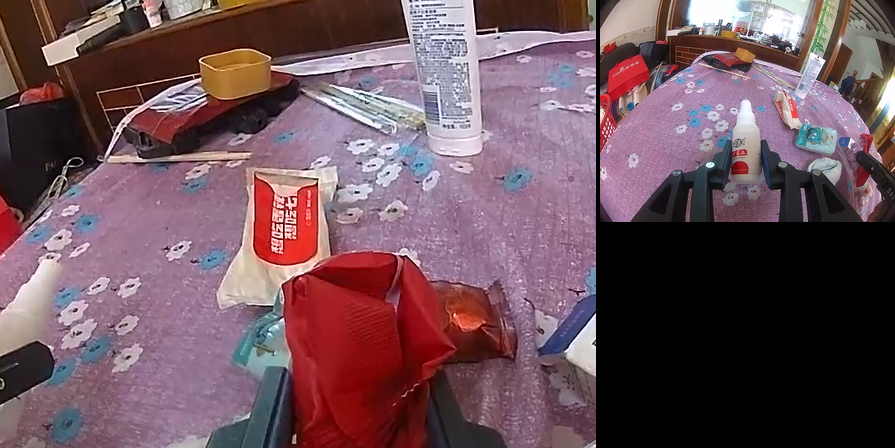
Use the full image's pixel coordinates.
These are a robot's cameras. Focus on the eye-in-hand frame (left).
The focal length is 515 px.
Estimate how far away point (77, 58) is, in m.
1.114
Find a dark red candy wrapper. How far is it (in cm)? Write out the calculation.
Pixel: (473, 320)
Endpoints: (466, 284), (484, 359)
Apparent size = √((484 − 466)² + (359 − 284)²) = 77 px
True size ≈ 3.4 cm
Distance = focal length × true size / apparent size = 515 × 3.4 / 77 = 22.7 cm
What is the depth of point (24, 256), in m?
0.395
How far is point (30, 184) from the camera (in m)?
1.120
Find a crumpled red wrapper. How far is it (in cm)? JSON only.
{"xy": [359, 383], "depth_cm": 10.4}
